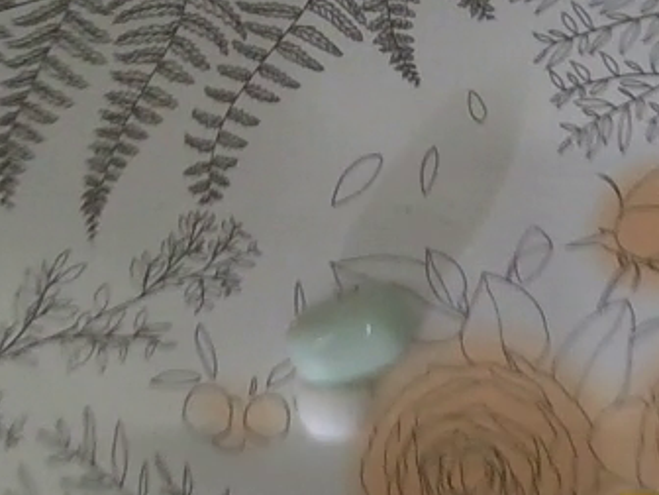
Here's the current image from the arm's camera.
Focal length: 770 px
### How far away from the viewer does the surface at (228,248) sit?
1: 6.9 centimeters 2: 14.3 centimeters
2

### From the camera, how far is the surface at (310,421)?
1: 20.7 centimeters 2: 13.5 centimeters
2

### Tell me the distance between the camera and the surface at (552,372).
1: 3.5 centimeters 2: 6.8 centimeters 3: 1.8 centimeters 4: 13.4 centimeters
4

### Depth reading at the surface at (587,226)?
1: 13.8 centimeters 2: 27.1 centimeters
1

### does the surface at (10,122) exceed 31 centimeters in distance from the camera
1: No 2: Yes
1

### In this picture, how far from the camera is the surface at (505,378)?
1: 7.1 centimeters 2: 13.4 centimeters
2

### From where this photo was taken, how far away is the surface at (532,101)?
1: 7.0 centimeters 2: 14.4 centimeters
2

